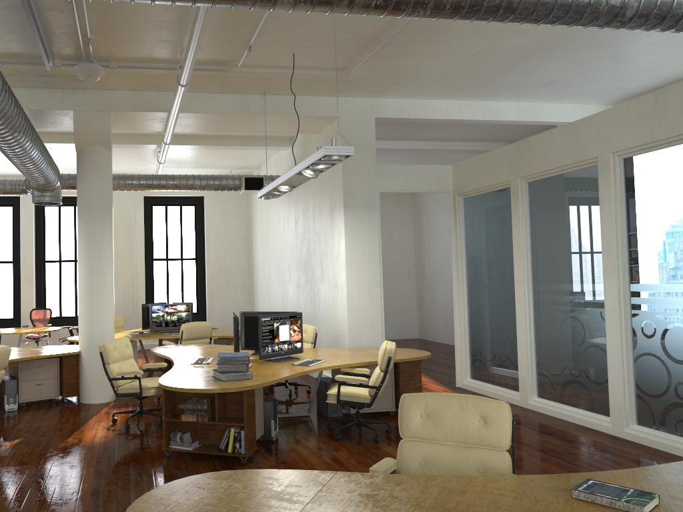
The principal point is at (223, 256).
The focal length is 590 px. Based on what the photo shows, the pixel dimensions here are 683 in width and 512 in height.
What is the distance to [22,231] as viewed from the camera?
14.7 meters

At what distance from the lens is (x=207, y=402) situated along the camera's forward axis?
5.61 m

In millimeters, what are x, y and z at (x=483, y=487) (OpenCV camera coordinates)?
(1179, 1051, 2683)

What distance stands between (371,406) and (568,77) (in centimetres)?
564

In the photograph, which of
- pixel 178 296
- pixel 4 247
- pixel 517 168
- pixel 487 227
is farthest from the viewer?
pixel 178 296

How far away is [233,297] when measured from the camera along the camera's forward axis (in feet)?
50.9

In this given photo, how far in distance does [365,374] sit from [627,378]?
260 centimetres

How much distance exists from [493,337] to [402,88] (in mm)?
3786

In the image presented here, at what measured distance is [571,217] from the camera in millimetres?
6817

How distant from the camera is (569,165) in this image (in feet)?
22.2

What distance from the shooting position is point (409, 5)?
145 inches

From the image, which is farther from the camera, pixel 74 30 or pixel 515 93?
pixel 515 93

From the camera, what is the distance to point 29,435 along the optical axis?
6.74 m

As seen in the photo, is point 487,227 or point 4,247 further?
point 4,247

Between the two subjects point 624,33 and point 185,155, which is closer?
point 624,33

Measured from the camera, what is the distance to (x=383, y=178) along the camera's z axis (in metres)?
8.97

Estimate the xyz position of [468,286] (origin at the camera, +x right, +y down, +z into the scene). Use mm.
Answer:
(3691, 457, 8902)

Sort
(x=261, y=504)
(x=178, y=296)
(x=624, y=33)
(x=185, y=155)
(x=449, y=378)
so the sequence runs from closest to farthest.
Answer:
(x=261, y=504) → (x=624, y=33) → (x=449, y=378) → (x=185, y=155) → (x=178, y=296)

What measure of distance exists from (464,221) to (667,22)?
512cm

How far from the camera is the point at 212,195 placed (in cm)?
1556

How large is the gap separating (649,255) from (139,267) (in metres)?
11.3

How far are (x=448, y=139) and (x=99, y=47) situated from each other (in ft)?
25.6

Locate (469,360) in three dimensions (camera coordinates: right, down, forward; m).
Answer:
(3.71, 1.57, 8.90)
